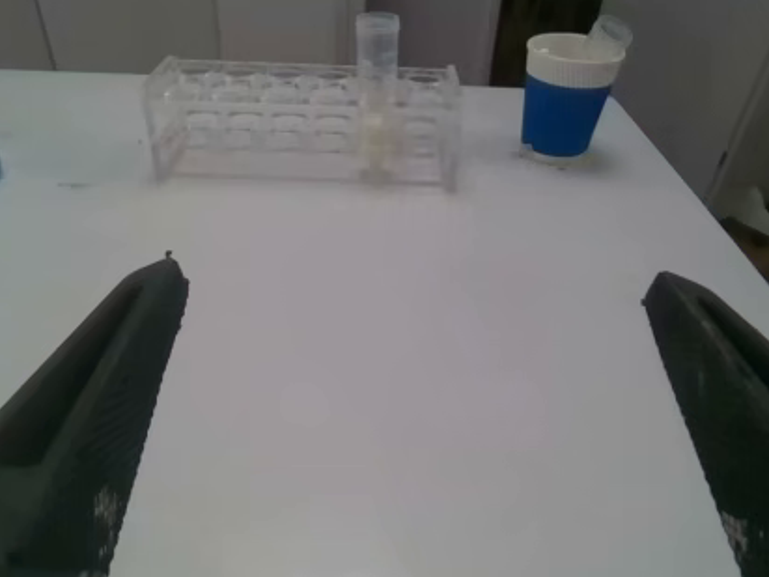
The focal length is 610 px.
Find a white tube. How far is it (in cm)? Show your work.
Location: (377, 105)
Opposite edges: (377, 13), (380, 178)
Span in pixels = sqrt((380 - 377)**2 + (178 - 13)**2) = 165 px
Actual span ~ 11.9 cm
Depth = focal length * actual span / span in pixels = 610 * 11.9 / 165 = 44.0 cm
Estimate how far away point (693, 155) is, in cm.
157.2
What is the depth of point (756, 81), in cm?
141.9
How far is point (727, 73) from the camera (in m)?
1.44
